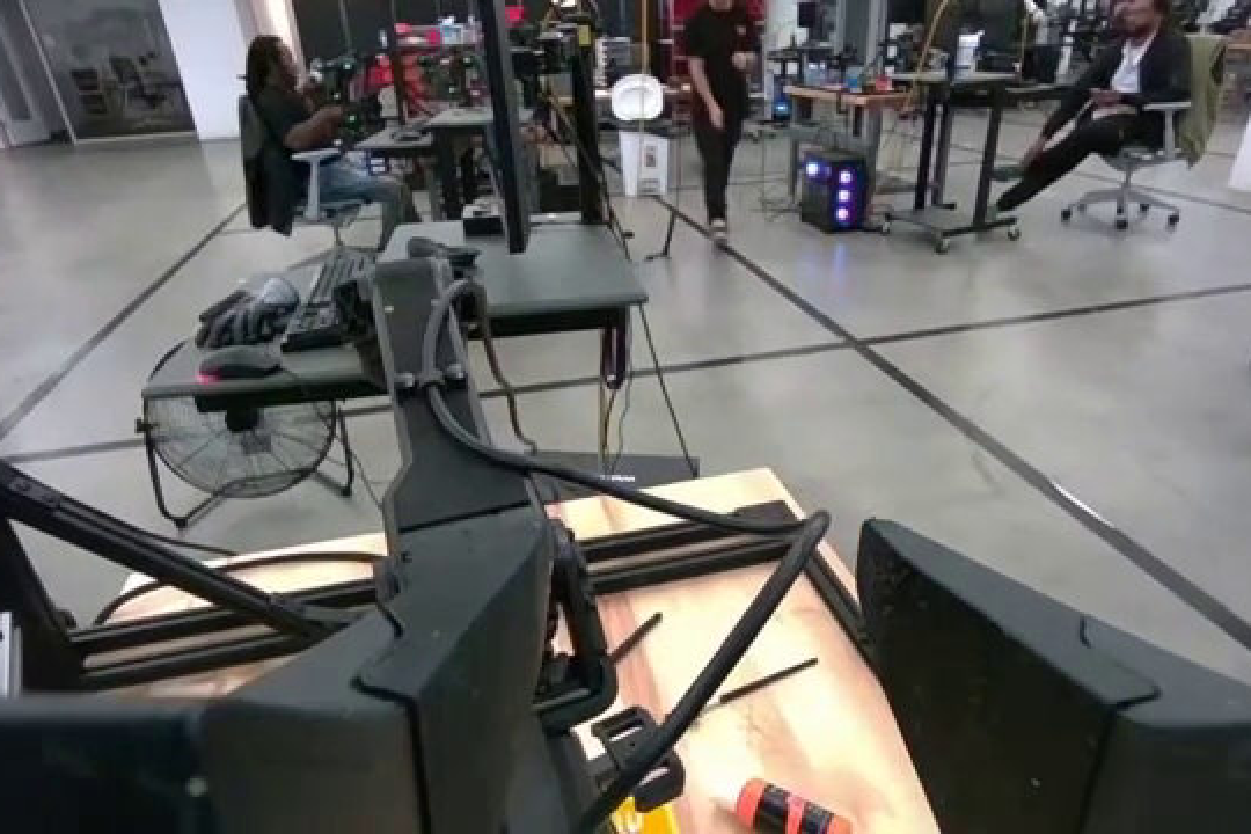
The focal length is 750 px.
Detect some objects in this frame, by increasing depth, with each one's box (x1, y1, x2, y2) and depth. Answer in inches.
black computer mouse: [199, 345, 280, 380]; 44.8 in
gray desk: [141, 222, 649, 410]; 50.4 in
gray desk: [354, 125, 442, 220]; 137.1 in
office chair: [1061, 35, 1226, 232]; 175.2 in
gray desk: [880, 70, 1019, 253]; 201.2 in
black computer tower: [799, 148, 871, 234]; 201.2 in
white trash bin: [619, 130, 670, 197]; 244.0 in

